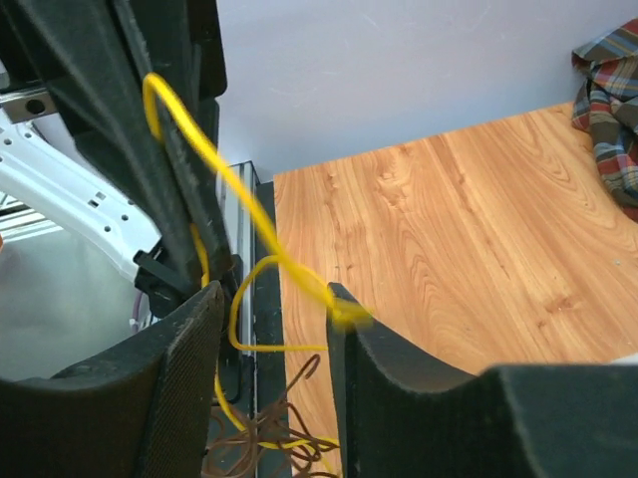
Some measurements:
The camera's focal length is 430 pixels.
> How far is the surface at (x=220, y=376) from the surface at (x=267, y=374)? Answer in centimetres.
5.0 cm
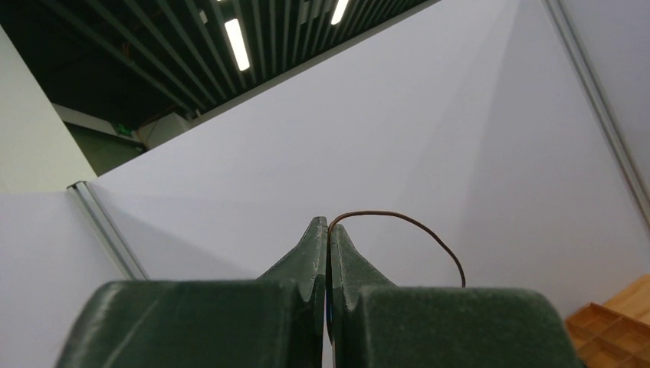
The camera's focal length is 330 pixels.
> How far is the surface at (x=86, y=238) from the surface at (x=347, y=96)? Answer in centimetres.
61.2 cm
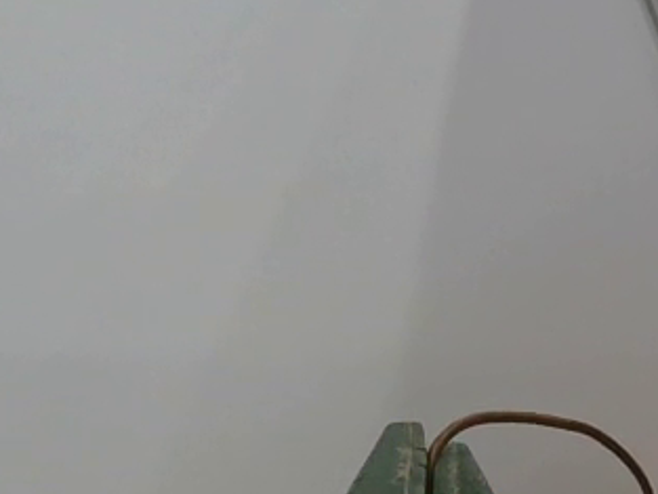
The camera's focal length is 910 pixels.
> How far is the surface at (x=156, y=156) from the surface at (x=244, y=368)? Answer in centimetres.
19.4 cm
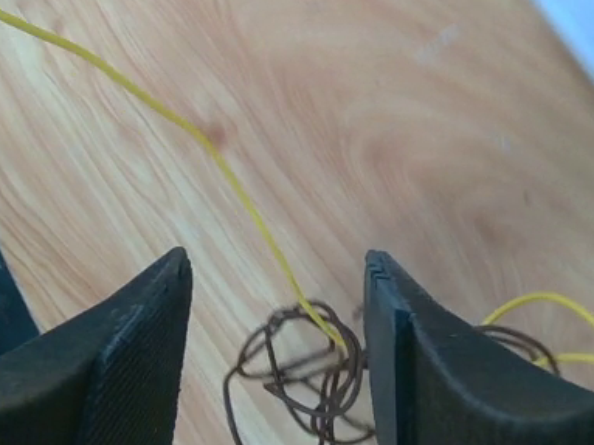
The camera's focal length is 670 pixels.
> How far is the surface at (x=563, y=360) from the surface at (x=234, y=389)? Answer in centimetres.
11.9 cm
